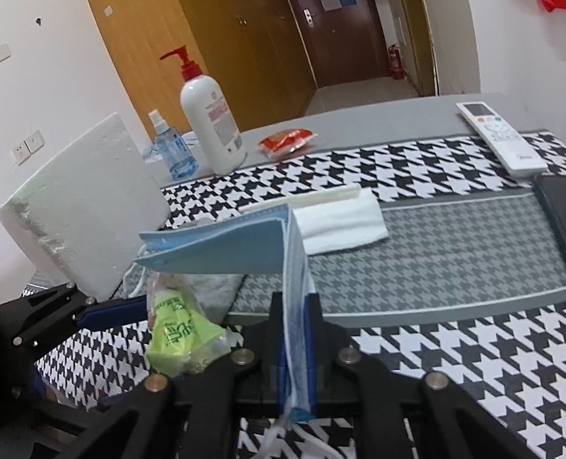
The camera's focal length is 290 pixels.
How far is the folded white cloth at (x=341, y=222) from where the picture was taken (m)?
Around 0.233 m.
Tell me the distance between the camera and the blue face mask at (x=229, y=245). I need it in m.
I'd say 0.140 m.
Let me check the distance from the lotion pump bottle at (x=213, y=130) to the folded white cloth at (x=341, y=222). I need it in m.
Estimated: 0.232 m.
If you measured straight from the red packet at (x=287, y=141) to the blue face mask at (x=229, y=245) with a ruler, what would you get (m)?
0.261 m or so.
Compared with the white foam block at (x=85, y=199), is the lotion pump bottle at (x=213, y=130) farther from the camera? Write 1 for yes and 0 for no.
1
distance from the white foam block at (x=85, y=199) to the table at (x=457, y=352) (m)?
Estimated: 0.347 m.
